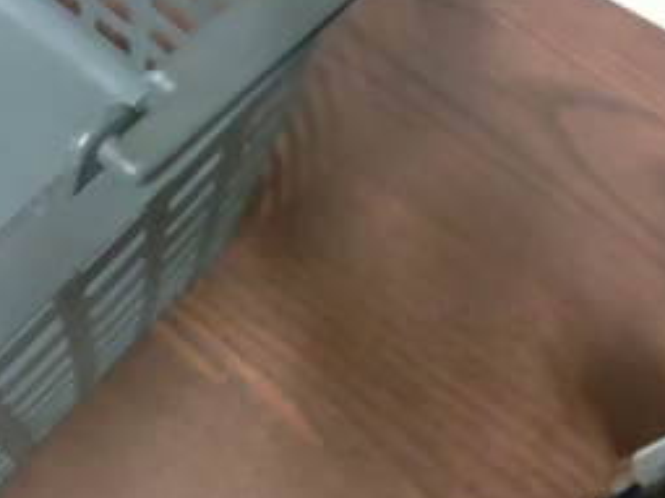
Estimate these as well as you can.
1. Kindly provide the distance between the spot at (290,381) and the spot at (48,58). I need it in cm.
22.9
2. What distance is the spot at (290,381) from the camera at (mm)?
430
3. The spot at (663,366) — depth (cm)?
47.1
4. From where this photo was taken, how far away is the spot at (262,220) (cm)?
46.3
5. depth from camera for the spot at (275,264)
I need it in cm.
45.3
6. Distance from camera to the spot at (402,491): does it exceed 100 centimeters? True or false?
False
